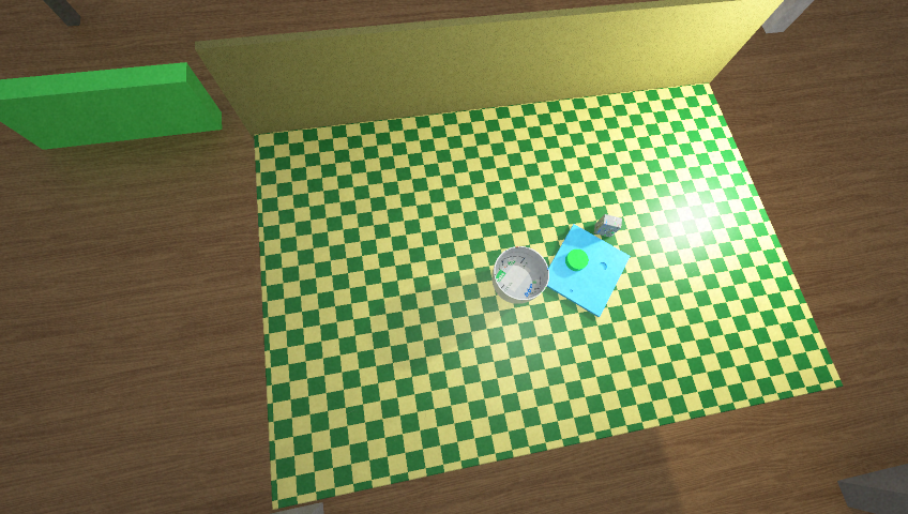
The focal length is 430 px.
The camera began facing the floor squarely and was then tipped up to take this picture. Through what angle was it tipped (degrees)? 19
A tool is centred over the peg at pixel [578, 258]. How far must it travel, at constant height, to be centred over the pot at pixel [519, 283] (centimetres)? 16.8
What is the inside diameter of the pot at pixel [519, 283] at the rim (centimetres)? 12.0
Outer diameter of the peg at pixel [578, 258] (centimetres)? 5.3
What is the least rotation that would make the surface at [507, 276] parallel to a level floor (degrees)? 0
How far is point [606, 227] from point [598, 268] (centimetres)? 10.3
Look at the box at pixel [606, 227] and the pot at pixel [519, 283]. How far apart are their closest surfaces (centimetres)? 19.4
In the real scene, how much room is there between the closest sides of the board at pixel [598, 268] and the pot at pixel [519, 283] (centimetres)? 1.7
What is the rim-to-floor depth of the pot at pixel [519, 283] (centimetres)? 9.0
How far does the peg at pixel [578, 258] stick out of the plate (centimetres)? 2.0
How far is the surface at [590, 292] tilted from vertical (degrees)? 90
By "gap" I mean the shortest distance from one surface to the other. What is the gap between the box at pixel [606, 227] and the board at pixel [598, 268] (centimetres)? 0.9
